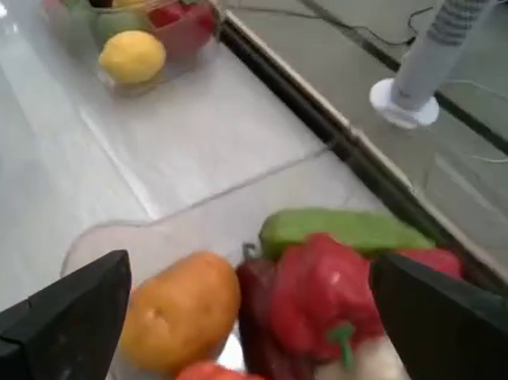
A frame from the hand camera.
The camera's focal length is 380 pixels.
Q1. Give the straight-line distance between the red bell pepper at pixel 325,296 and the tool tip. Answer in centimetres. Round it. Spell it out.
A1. Thirteen centimetres

